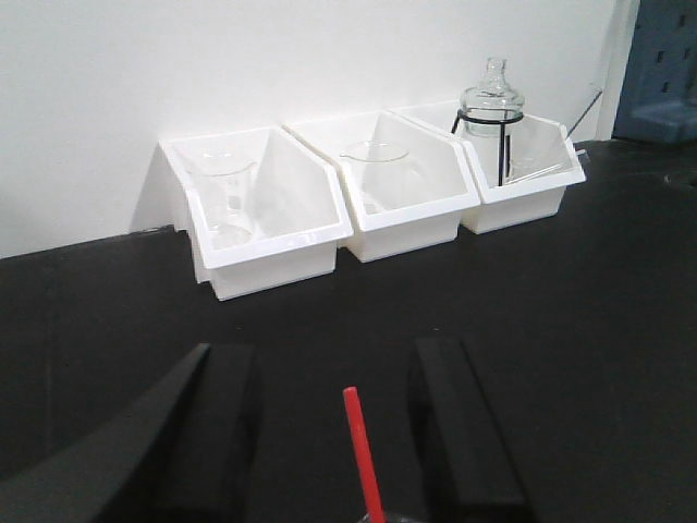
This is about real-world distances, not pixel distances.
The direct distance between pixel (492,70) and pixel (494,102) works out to 4.1 cm.
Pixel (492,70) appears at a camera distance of 65.4 cm.
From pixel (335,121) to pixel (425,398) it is 66.9 cm.
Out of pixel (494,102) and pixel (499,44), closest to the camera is pixel (494,102).
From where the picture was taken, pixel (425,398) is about 9.8 cm away.
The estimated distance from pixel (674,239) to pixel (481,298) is 28.0 cm.
